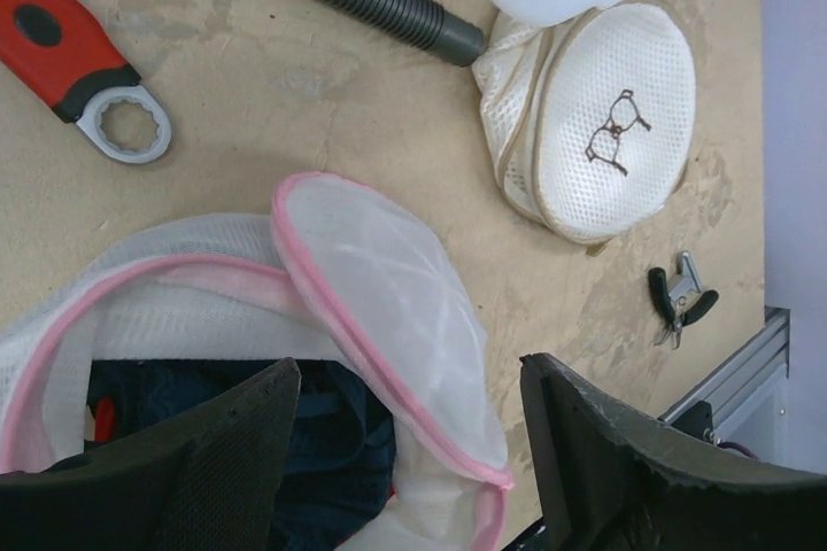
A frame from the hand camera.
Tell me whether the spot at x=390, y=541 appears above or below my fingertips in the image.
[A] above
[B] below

[B]

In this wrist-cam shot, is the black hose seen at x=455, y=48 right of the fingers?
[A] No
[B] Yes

[B]

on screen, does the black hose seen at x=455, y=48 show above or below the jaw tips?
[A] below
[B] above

[B]

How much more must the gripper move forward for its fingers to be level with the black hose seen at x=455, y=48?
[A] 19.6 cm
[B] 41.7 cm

[A]

